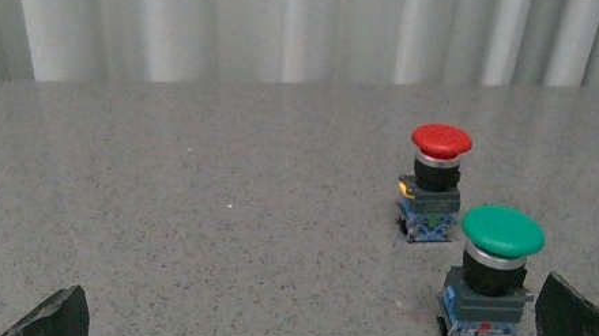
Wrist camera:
If the red-capped button at (x=439, y=142) were nudged toward the picture's centre line, which way would it travel, right or left?
left

If a printer prints this photo starting from its top edge, which of the red-capped button at (x=439, y=142) or the green-capped button at (x=505, y=231) gets printed first?
the red-capped button

